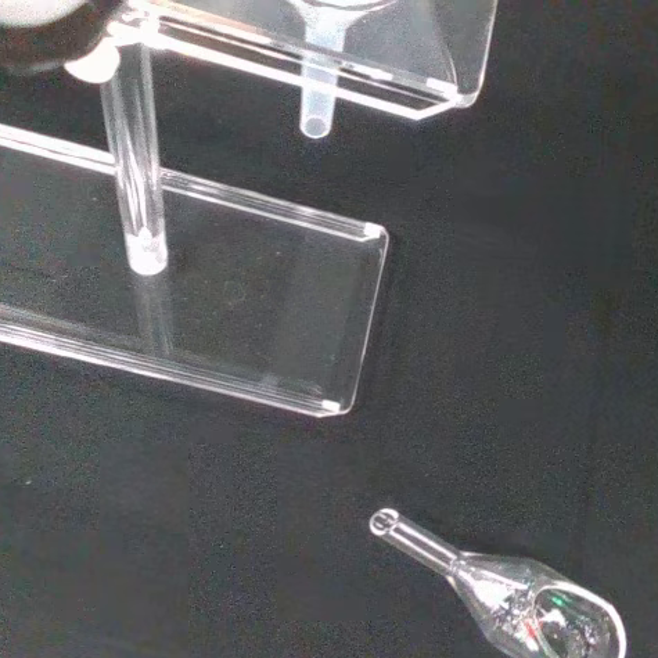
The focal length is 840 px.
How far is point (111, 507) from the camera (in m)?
0.33
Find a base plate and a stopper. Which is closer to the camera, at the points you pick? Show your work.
Base plate: pixel (214, 298), depth ≈ 37.3 cm
Stopper: pixel (518, 617), depth ≈ 32.8 cm
Compare the depths: 32.8 < 37.3
Closer to the camera: stopper
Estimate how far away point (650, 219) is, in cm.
43.9
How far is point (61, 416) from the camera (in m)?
0.34
